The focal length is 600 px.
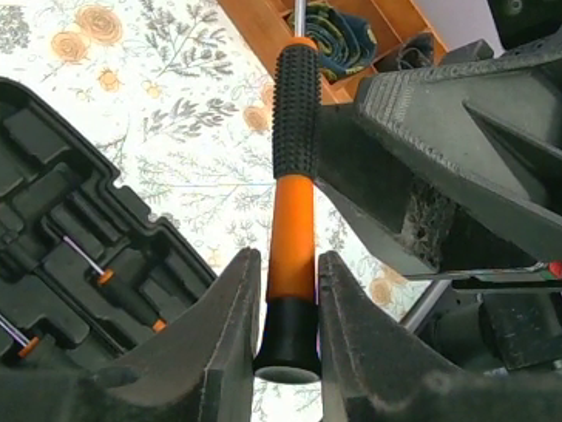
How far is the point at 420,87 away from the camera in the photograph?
148 mm

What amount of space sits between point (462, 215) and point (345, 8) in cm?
52.0

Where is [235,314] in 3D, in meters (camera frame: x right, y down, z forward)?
(-0.008, 0.017, 0.102)

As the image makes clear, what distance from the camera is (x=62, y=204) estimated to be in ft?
1.30

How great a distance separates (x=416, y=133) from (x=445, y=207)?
6.6 cm

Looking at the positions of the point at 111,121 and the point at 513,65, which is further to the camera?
the point at 111,121

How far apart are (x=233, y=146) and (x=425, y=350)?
0.46 m

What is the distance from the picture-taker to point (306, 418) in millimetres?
471

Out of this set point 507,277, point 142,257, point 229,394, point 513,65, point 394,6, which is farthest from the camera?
point 394,6

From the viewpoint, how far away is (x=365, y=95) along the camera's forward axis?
14.1 cm

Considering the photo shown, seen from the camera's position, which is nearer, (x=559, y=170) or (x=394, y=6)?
(x=559, y=170)

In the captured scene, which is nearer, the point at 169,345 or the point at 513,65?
the point at 169,345

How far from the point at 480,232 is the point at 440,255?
1.6 cm

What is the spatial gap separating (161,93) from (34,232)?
173 millimetres

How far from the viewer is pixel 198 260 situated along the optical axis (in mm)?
428

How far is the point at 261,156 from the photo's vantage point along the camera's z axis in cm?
55.0

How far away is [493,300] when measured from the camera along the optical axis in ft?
1.68

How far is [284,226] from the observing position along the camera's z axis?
5.69 inches

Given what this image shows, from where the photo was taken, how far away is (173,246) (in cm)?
42.5

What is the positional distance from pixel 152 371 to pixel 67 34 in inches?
17.91

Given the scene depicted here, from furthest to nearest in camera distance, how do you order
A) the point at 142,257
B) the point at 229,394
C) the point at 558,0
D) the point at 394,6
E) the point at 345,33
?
the point at 394,6 → the point at 345,33 → the point at 142,257 → the point at 558,0 → the point at 229,394

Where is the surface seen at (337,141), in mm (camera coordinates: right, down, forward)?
(17, -21, 177)

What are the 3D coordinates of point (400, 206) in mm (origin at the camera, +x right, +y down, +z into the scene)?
(38, -2, 190)
